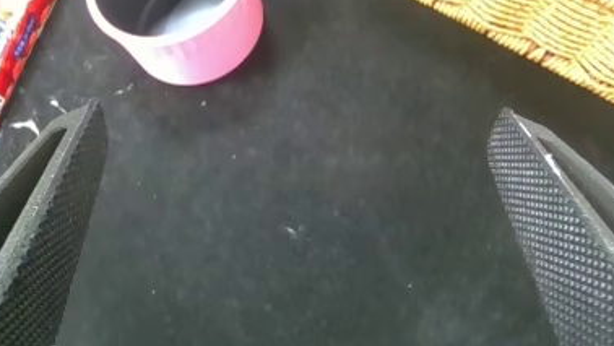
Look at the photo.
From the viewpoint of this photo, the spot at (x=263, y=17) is 303 millimetres away.
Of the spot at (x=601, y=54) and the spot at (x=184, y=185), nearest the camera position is the spot at (x=601, y=54).
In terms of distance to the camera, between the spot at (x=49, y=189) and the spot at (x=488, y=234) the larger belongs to the spot at (x=488, y=234).
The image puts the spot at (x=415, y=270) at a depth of 253 millimetres.
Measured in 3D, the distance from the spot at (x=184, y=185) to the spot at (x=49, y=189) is 186 millimetres.
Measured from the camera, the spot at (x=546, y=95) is 269 millimetres away.
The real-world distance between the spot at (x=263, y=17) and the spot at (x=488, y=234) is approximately 169 millimetres.
